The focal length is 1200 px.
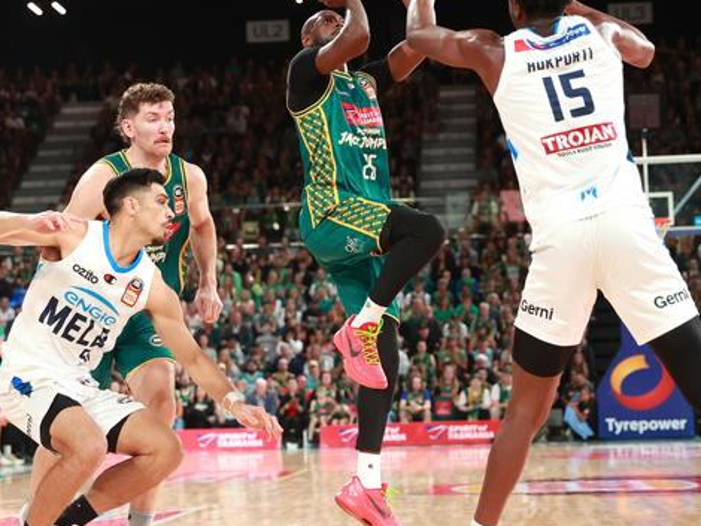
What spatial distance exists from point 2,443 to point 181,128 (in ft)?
42.2

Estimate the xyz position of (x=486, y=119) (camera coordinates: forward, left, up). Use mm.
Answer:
(27720, -3136, 3291)

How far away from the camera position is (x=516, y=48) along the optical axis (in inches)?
173

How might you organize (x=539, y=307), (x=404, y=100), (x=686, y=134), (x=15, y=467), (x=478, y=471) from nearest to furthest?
(x=539, y=307) → (x=478, y=471) → (x=15, y=467) → (x=686, y=134) → (x=404, y=100)

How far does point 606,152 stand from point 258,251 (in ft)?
58.5

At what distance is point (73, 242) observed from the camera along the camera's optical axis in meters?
5.06

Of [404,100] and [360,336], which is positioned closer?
[360,336]

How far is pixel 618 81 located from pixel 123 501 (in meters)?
2.73

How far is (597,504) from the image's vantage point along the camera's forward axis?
8.22 metres

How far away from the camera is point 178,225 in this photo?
618 cm

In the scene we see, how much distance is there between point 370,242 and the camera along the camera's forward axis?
5516 mm

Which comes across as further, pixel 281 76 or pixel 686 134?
pixel 281 76

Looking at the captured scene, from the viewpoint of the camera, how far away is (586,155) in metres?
4.29

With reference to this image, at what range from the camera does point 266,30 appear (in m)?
32.3

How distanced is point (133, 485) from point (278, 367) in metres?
14.8

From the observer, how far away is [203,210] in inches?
249

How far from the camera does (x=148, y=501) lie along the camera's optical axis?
5.65 metres

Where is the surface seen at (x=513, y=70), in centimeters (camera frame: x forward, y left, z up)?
(439, -59, 70)

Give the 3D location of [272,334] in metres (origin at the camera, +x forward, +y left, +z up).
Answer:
(20.86, 1.36, -1.24)

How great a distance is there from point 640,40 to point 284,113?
2405 centimetres

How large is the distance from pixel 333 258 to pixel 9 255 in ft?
58.0

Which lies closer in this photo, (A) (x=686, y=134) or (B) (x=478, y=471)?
(B) (x=478, y=471)

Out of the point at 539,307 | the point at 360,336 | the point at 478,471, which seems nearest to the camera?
the point at 539,307
